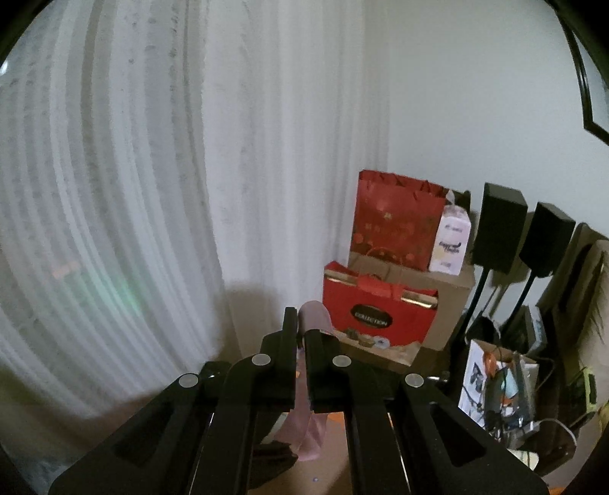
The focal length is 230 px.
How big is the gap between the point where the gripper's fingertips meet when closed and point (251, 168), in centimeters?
20.6

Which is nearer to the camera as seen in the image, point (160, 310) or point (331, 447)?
point (331, 447)

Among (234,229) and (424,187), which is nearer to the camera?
(234,229)

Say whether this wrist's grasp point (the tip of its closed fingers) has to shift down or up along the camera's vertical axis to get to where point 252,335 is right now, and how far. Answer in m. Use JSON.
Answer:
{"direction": "down", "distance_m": 0.103}

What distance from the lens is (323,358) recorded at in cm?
8.7

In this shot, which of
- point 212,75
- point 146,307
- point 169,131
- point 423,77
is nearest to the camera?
point 212,75

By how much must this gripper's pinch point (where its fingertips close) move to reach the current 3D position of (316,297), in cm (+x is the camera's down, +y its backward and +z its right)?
(6.1, -36.8, 3.7)

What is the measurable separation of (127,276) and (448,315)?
29.20 inches

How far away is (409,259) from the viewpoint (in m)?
0.573

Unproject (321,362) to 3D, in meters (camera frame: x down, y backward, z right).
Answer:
(0.043, -0.085, 0.009)

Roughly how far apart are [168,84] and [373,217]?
0.535m

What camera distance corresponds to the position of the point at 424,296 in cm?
51.6

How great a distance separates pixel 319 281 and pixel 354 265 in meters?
0.205

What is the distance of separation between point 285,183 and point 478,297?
0.765m

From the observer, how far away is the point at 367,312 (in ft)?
1.906

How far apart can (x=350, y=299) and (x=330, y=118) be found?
0.437 m

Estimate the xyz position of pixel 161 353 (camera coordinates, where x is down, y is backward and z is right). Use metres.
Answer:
(0.203, -0.381, -0.274)

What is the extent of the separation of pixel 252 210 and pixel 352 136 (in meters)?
0.347

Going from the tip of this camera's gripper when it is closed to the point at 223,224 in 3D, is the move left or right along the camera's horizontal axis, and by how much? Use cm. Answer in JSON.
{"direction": "left", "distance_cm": 8.7}

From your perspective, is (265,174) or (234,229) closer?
(234,229)

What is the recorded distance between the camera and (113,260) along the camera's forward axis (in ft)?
0.853

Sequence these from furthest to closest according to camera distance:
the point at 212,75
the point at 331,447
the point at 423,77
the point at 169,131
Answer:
1. the point at 423,77
2. the point at 331,447
3. the point at 169,131
4. the point at 212,75

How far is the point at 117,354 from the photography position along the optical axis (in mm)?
327

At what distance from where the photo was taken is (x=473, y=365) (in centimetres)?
48.3

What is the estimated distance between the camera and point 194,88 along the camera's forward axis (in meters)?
0.198

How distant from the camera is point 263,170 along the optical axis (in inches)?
12.91

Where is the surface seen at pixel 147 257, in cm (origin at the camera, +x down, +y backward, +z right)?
(0.8, -30.3, -22.9)
